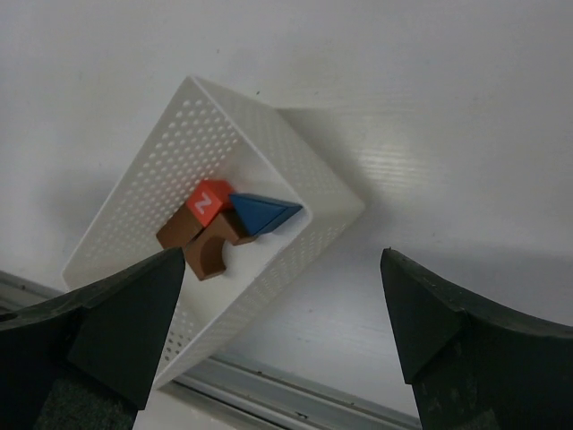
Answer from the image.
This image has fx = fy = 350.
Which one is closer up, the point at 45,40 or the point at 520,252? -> The point at 520,252 is nearer.
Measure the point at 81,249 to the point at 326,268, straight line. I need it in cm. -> Around 19.4 centimetres, point to point.
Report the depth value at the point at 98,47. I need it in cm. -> It's about 39.3 centimetres away.
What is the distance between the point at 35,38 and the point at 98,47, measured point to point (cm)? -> Straight line: 13.0 centimetres.
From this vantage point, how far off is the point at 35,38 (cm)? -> Looks like 44.8 centimetres.
